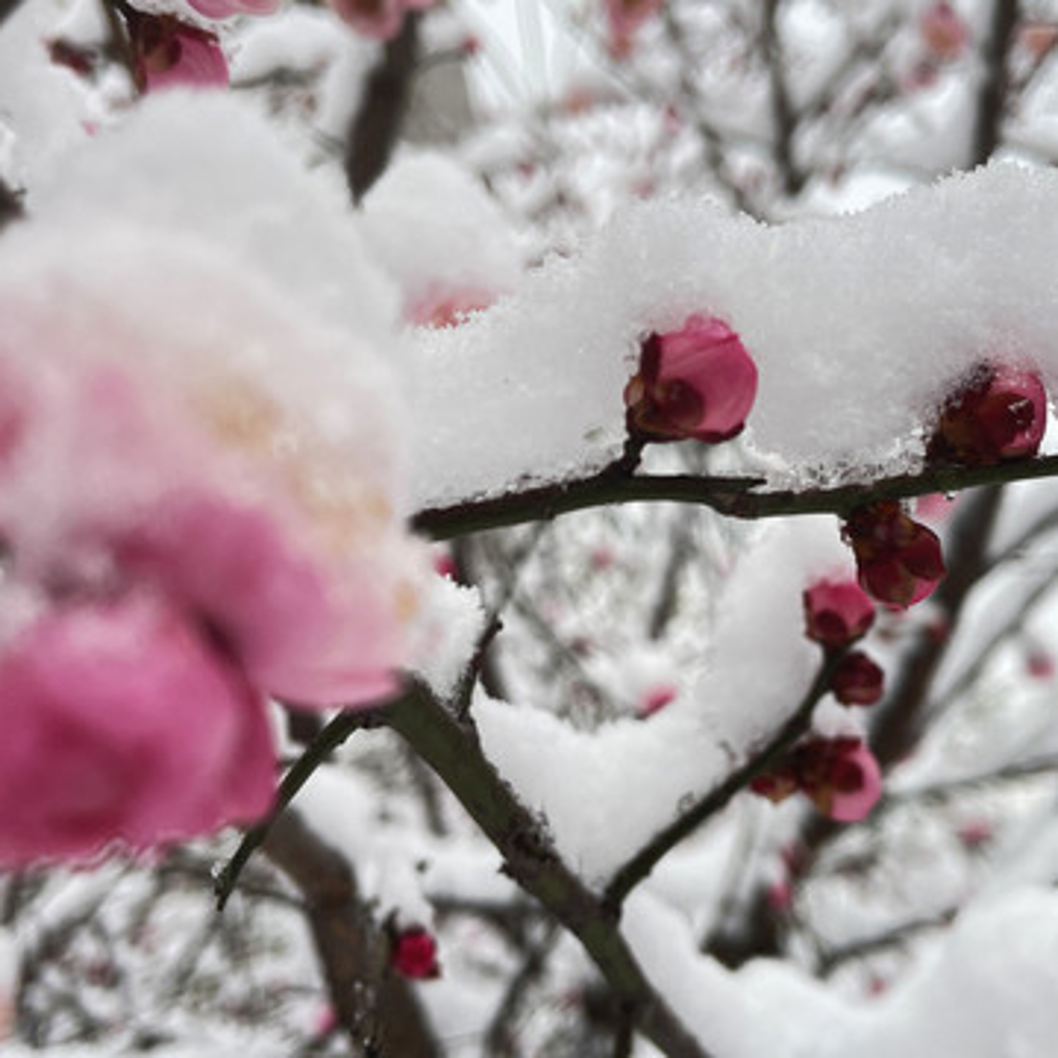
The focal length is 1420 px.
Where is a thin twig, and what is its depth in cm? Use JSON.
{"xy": [721, 792], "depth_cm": 14.1}
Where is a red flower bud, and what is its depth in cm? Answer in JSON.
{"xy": [692, 383], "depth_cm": 10.3}
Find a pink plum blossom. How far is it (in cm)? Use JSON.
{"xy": [166, 462], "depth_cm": 6.6}
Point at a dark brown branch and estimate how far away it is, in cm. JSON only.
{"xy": [736, 492], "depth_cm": 11.1}
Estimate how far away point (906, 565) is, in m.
0.118
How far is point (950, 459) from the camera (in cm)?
11.0
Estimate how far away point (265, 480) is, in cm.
6.7
